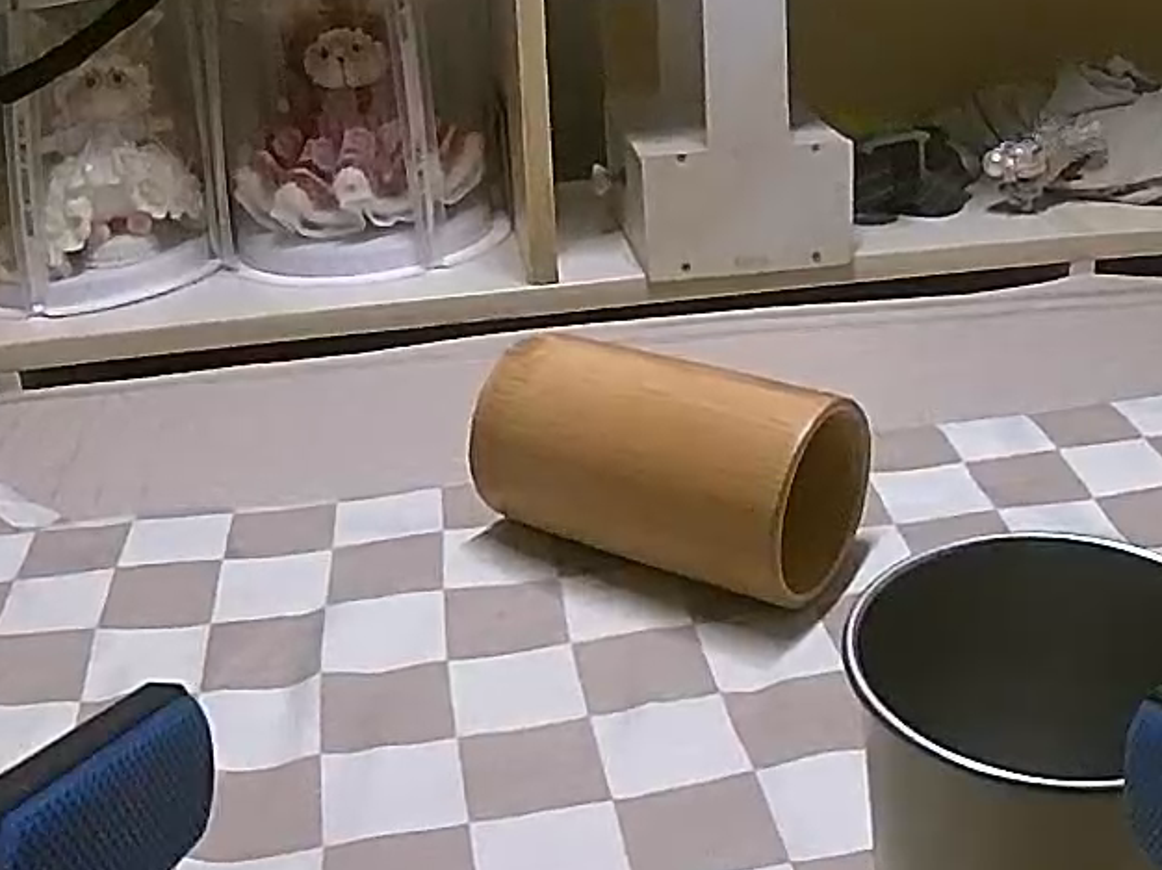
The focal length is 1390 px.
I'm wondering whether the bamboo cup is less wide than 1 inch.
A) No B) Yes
A) No
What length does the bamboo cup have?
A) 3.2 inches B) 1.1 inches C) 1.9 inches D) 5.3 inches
D) 5.3 inches
